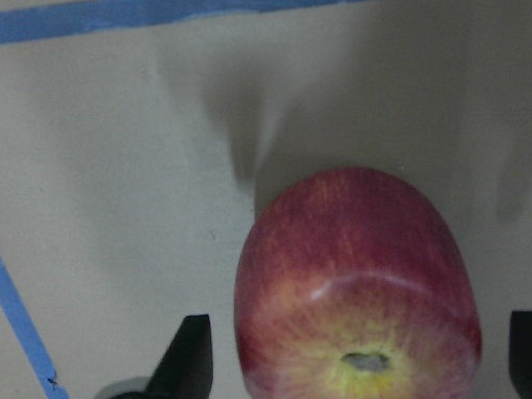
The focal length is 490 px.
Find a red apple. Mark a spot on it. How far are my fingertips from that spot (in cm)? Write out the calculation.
Where the fingertips would meet: pixel (357, 323), depth ≈ 16.0 cm
Red apple: pixel (355, 308), depth ≈ 12.3 cm
Ahead = object depth - fingertip depth = 12.3 - 16.0 = -3.7 cm
Right of the fingertips ≈ -0.3 cm
Down from the fingertips ≈ -1.7 cm
Distance = sqrt(ahead^2 + right^2 + down^2) = sqrt((-3.7)^2 + (-0.3)^2 + (-1.7)^2) = 4.1 cm
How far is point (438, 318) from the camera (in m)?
0.126
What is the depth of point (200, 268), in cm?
19.5
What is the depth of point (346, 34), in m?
0.155
